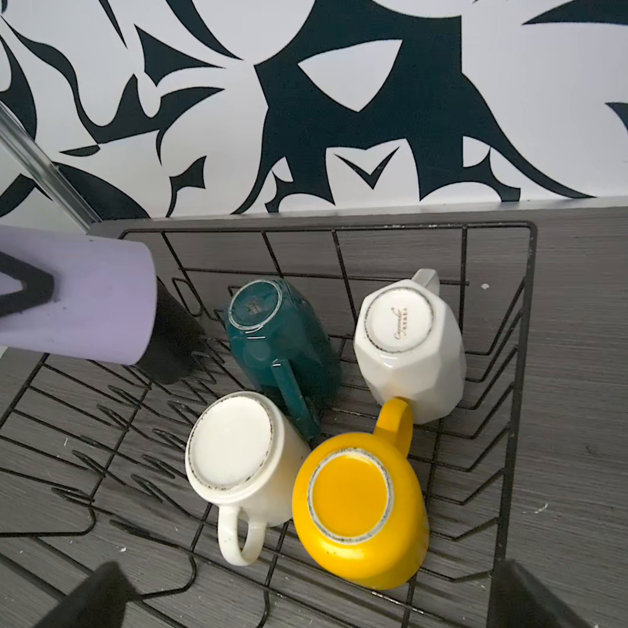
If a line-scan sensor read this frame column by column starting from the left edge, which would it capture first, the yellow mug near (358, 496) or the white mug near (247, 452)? The white mug
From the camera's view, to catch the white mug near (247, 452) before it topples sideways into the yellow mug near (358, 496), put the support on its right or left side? Right
